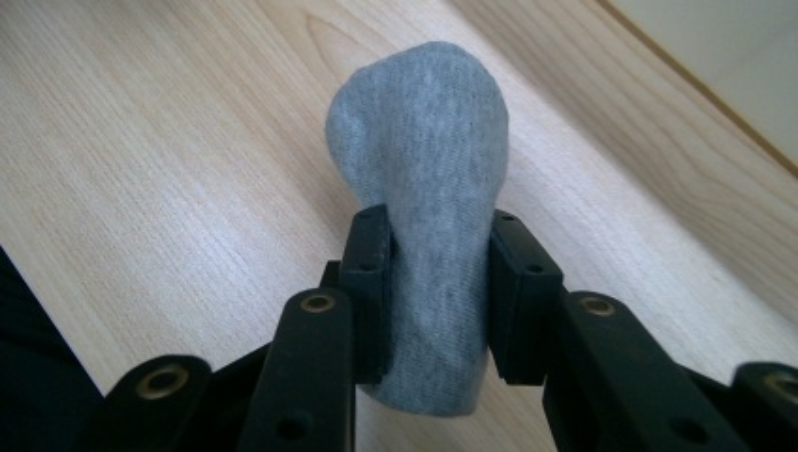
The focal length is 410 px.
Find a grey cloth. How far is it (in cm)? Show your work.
Position in the image: (416, 117)
Edges: (416, 48), (416, 411)
Apparent size = 411 - 48 = 363 px
Real size ≈ 7.4 cm
Depth = focal length * real size / apparent size = 410 * 7.4 / 363 = 8.4 cm
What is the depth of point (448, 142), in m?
0.080
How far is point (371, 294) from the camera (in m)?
0.074
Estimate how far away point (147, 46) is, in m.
0.158
